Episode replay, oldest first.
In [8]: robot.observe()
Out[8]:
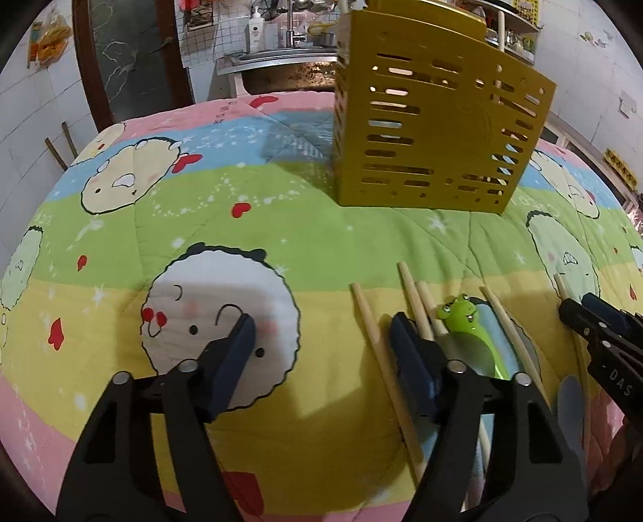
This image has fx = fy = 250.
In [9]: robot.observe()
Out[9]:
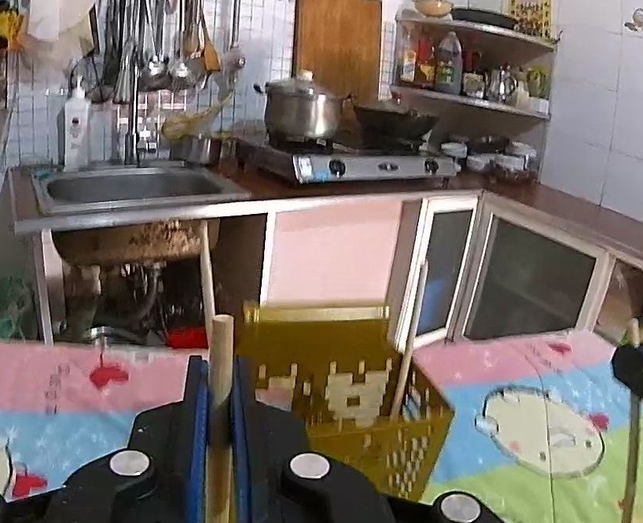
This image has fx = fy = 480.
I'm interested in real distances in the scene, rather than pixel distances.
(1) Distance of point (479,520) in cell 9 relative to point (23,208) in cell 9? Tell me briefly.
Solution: Around 107.6 centimetres.
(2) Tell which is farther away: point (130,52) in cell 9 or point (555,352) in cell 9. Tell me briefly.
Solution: I think point (130,52) in cell 9.
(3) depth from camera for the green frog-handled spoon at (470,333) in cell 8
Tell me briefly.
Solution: Maybe 10.1 centimetres.
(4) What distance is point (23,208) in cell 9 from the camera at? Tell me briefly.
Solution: It's roughly 90.2 centimetres from the lens.
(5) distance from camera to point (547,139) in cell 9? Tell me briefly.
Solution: 200.4 centimetres or so.
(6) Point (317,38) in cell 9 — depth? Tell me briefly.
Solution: Point (317,38) in cell 9 sits about 171.3 centimetres away.
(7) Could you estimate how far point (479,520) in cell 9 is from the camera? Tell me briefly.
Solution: Approximately 6.7 centimetres.
